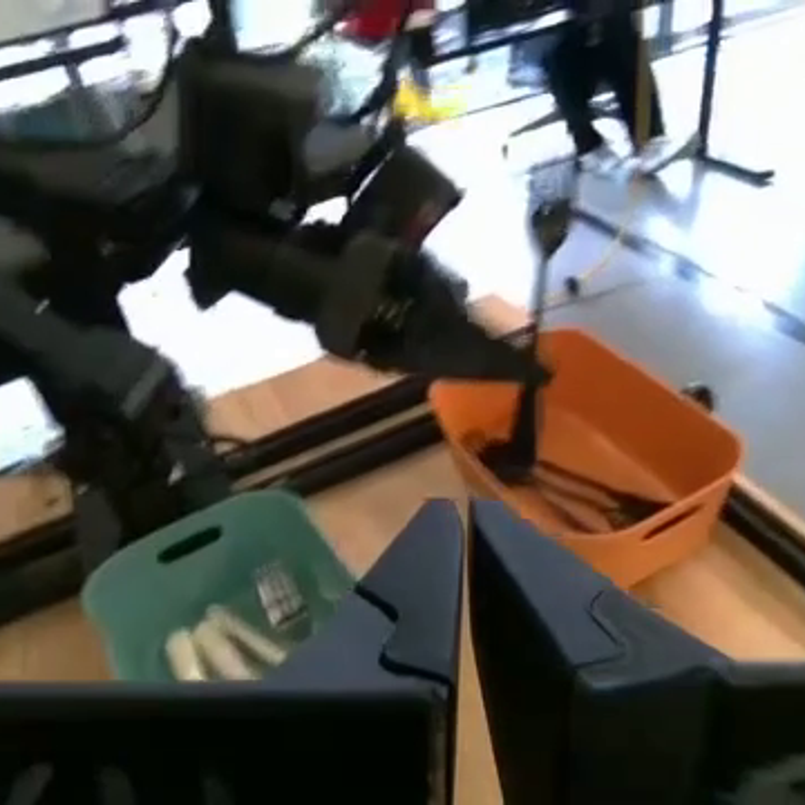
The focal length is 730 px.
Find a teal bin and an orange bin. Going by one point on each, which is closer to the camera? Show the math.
Teal bin: at (191, 569), depth: about 49.0 cm
Orange bin: at (629, 434), depth: about 56.2 cm
Depths: 49.0 < 56.2
Answer: teal bin
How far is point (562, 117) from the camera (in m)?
2.947
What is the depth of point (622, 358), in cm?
54.5
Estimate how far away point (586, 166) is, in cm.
313.6
